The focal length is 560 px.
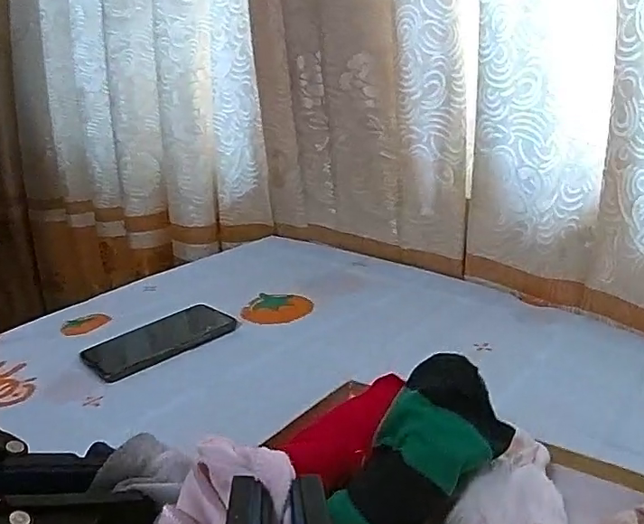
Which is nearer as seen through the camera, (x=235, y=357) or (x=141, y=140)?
(x=235, y=357)

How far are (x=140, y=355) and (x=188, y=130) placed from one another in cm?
41.6

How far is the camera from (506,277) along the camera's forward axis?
25.40 inches

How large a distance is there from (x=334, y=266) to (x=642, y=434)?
0.45 m

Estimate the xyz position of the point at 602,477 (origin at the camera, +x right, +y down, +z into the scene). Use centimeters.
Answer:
(20.6, 14.6, 34.5)

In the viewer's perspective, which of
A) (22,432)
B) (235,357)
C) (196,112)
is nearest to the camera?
(22,432)

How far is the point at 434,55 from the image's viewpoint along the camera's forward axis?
1.931 ft

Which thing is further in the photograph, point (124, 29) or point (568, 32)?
point (124, 29)

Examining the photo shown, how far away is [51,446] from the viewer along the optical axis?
38.2 centimetres

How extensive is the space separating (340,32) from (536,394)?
466 mm

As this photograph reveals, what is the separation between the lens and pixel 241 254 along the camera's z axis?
0.80 meters

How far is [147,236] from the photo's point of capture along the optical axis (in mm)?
950

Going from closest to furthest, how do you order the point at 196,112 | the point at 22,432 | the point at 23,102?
the point at 22,432 → the point at 196,112 → the point at 23,102

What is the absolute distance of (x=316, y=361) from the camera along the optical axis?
51.2cm

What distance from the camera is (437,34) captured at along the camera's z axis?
576 mm

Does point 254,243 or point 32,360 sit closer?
point 32,360

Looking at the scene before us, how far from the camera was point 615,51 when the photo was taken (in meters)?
0.47

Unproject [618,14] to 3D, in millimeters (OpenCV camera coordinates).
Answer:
(290, -249, 451)

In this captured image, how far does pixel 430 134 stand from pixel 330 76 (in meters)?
0.15

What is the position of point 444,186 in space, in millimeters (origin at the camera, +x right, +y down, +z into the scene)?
(146, -91, 650)

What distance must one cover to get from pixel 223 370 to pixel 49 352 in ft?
0.65

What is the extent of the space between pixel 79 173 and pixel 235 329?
687 millimetres

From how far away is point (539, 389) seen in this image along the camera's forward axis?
46.1cm
